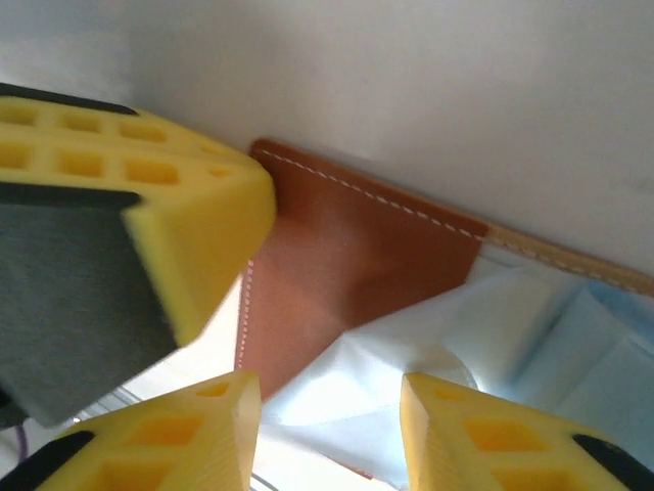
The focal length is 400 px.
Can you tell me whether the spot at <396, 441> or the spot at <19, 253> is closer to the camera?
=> The spot at <19, 253>.
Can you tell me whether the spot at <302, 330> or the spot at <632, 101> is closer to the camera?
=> The spot at <632, 101>.
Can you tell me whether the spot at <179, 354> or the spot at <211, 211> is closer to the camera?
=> The spot at <211, 211>.
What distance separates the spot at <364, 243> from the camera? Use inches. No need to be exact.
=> 4 inches.
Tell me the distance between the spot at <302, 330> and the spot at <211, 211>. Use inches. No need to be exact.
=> 2 inches.
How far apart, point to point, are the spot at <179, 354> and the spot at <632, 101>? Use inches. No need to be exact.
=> 7 inches.
